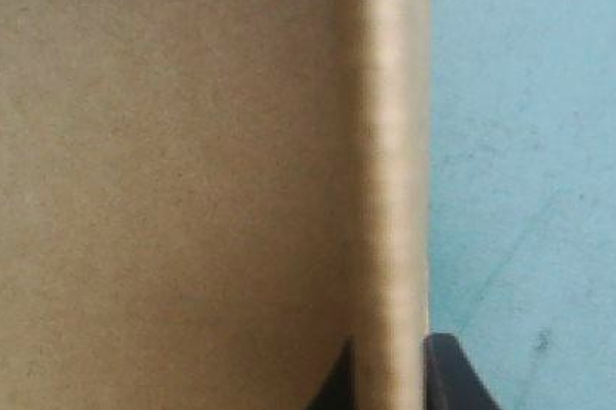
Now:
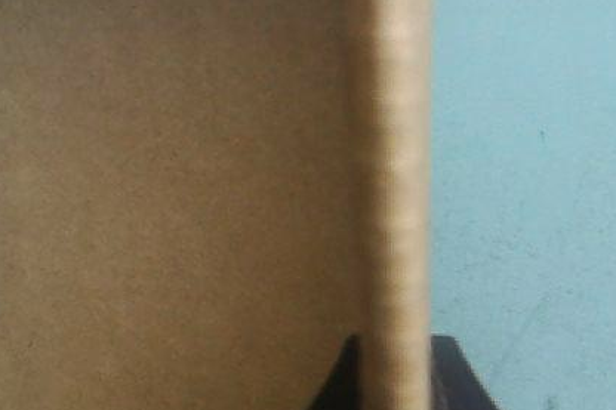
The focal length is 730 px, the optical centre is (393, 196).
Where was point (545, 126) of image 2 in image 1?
out of view
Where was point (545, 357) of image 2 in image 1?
[542, 281]
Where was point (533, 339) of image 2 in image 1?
[529, 258]
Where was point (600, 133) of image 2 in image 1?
out of view
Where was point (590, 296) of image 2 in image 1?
[607, 203]
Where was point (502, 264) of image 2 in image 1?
[496, 157]
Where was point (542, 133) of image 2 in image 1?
out of view
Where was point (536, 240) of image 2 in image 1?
[544, 126]
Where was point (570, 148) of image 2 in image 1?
out of view
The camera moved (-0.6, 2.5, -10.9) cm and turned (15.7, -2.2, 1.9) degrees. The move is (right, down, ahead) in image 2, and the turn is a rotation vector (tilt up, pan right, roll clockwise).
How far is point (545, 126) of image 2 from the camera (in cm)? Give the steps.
In image 1: out of view, so can't triangulate
Depth ≈ 41.0 cm
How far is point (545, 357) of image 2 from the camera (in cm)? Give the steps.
In image 1: (542, 281)
Lens distortion: small
With the camera's turn undone = (542, 281) rotated by (-15.7, 2.2, -1.9) degrees = (590, 492)
Shift in y = 492 - 357 = 135 px
Pixels from centre = 492 - 196 = 296 px
Depth = (focal length · move down - pixels from centre · move ahead) / shift = (730 · 2.5 - 296 · (-10.9)) / 135 = (1825 - (-3226.4)) / 135 = 5051.4 / 135 = 37.4 cm
